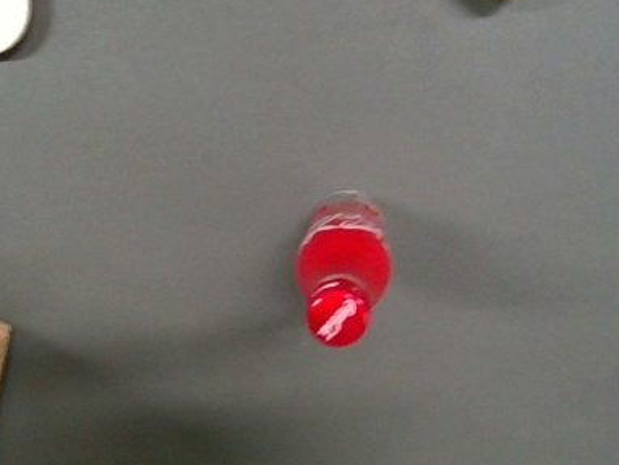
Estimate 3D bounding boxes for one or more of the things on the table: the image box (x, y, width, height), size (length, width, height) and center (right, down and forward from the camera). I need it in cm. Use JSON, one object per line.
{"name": "red bottle", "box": [297, 191, 94, 156], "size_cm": [4.6, 4.2, 18.5], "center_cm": [1.9, 0.6, 34.9]}

